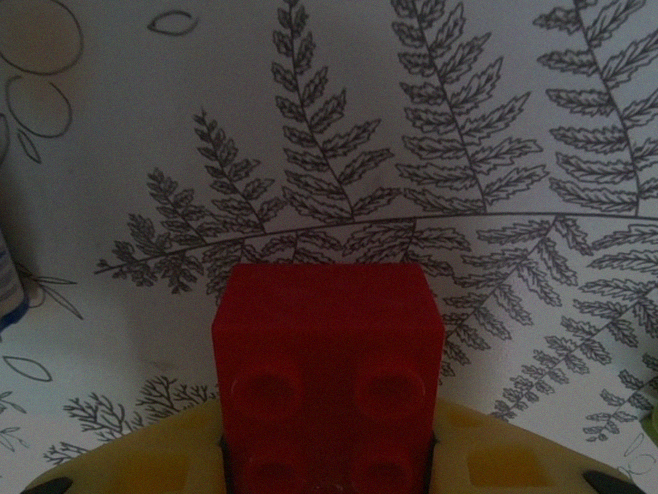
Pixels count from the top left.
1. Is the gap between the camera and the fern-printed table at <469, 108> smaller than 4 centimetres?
Nope
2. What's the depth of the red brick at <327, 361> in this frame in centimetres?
6.3 centimetres
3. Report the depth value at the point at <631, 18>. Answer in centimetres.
6.5 centimetres
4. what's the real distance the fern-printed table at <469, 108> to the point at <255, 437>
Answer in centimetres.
5.8 centimetres
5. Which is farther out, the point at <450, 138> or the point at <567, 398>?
The point at <567, 398>
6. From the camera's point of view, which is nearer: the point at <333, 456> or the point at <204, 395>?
The point at <333, 456>
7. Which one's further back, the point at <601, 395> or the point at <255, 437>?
The point at <601, 395>
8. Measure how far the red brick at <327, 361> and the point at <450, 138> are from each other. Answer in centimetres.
3.8 centimetres
